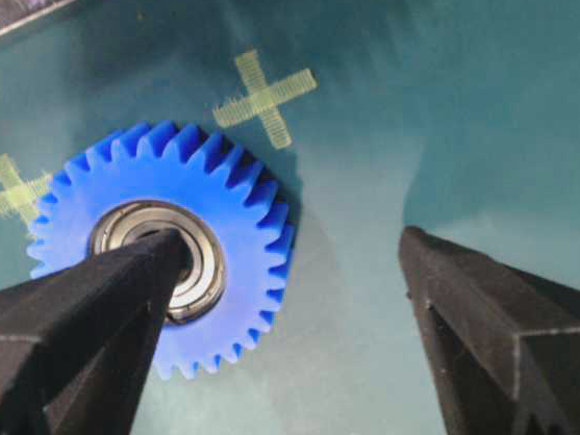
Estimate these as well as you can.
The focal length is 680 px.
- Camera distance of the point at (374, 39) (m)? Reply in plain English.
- The point at (374, 39) sits about 0.157m away.
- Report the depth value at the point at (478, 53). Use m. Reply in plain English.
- Estimated at 0.156m.
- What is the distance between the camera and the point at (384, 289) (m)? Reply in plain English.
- Estimated at 0.180m.
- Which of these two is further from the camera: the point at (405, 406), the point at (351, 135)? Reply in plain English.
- The point at (405, 406), it's more distant.
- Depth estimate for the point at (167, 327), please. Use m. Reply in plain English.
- Estimated at 0.170m.
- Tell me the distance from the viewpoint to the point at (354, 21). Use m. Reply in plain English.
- 0.156m, roughly.
